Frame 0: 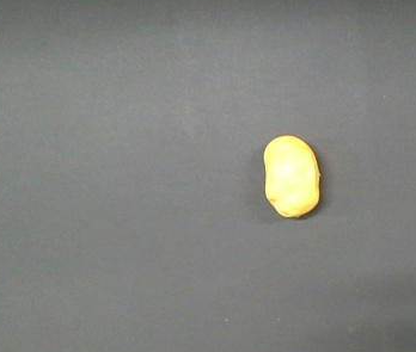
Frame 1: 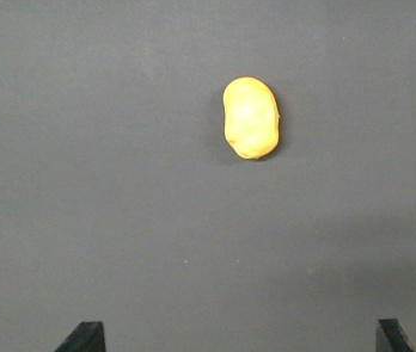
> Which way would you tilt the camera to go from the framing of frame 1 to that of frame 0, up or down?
up
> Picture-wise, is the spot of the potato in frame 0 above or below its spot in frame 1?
below
